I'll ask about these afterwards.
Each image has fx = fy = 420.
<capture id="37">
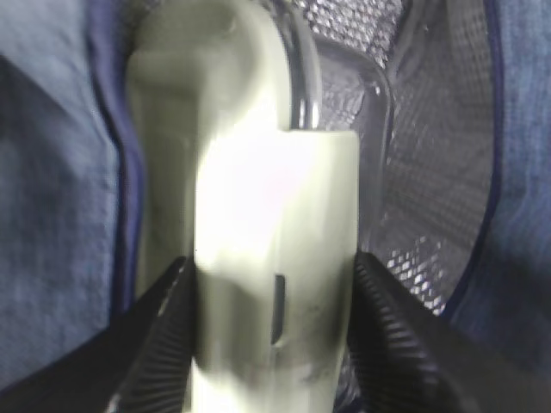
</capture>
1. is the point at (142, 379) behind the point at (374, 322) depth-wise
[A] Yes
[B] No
[B]
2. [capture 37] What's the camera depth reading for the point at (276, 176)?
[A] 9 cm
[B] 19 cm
[A]
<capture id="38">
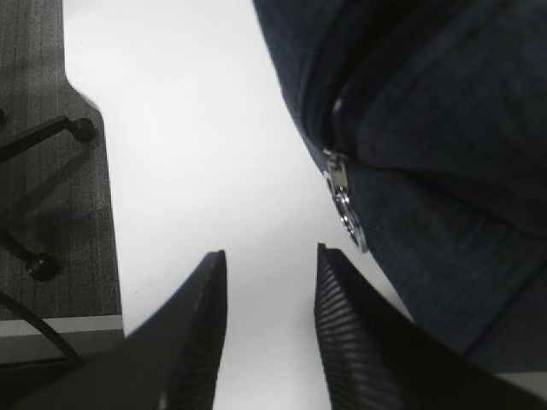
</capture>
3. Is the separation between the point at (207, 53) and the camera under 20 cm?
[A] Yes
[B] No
[B]
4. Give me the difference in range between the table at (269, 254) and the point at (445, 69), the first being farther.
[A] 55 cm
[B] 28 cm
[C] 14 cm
[C]
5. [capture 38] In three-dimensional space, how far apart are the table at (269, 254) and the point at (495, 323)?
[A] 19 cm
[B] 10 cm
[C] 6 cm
[B]
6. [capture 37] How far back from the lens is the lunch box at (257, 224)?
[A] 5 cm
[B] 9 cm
[B]
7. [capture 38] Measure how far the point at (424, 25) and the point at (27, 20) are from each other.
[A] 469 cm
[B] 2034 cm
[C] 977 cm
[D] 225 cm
[D]
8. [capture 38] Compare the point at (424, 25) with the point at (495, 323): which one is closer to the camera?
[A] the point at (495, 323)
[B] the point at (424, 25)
[B]
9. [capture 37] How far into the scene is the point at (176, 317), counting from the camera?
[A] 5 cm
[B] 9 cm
[B]
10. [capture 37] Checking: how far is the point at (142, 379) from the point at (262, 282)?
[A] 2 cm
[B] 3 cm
[B]
